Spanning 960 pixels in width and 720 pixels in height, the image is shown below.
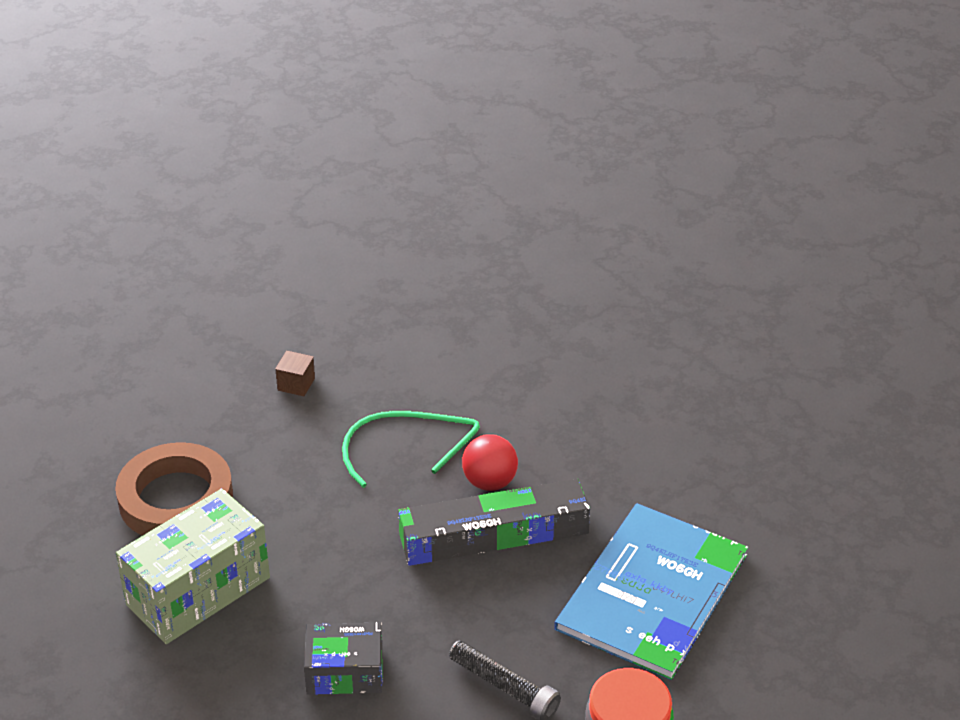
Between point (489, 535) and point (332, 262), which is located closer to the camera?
point (489, 535)

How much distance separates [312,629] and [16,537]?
0.34 meters

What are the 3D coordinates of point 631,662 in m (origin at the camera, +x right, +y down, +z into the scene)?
(0.140, 0.280, 1.598)

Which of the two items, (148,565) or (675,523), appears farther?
(675,523)

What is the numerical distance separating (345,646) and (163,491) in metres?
0.31

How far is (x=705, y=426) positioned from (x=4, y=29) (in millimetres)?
1229

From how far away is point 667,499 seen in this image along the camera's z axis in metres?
1.76

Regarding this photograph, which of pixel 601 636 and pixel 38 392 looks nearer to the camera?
pixel 601 636

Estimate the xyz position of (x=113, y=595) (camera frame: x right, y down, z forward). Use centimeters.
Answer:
(-35.2, 22.6, 165.9)

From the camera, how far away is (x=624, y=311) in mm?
1984

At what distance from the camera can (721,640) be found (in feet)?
5.31

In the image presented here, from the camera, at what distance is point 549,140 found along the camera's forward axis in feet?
7.37

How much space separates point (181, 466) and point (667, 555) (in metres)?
0.51

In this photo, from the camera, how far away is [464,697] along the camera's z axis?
156.8 centimetres

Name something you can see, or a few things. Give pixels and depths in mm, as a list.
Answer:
- box (343, 658): 1552 mm

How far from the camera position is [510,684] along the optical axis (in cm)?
155.3

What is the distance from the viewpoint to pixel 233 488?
176.8 centimetres

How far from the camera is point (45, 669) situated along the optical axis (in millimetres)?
1591
